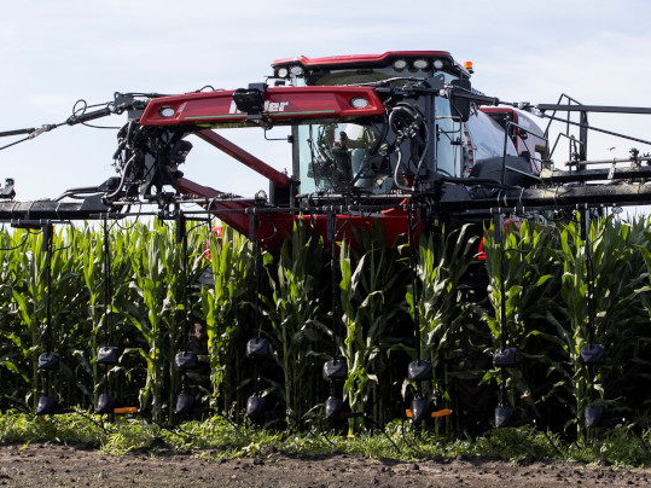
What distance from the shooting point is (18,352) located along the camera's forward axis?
37.8 ft

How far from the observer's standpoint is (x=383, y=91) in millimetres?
9348

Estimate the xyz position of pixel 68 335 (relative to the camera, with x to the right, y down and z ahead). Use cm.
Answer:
(-227, 81, 1117)

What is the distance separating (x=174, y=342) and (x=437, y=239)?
2.44 metres

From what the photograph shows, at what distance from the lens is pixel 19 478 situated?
330 inches

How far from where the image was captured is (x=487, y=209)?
30.6 feet

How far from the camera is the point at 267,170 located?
35.3ft

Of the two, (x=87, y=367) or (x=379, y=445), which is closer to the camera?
(x=379, y=445)

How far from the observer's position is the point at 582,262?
8.80 m

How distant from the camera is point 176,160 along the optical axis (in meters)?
10.1

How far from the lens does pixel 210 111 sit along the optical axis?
9594 mm

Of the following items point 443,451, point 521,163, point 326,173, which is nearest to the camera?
point 443,451

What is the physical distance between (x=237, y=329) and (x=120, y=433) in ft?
4.16

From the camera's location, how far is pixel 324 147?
415 inches

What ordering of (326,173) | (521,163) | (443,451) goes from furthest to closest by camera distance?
1. (521,163)
2. (326,173)
3. (443,451)

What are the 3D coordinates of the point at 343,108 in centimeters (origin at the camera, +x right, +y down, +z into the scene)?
(14, -102, 917)

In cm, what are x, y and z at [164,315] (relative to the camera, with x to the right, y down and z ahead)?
(-132, 59, 1032)

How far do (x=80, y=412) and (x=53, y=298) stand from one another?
1168mm

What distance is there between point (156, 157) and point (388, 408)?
9.03ft

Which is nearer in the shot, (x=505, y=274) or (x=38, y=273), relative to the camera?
(x=505, y=274)

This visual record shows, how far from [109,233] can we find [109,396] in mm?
1524

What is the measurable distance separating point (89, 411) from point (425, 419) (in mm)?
3236
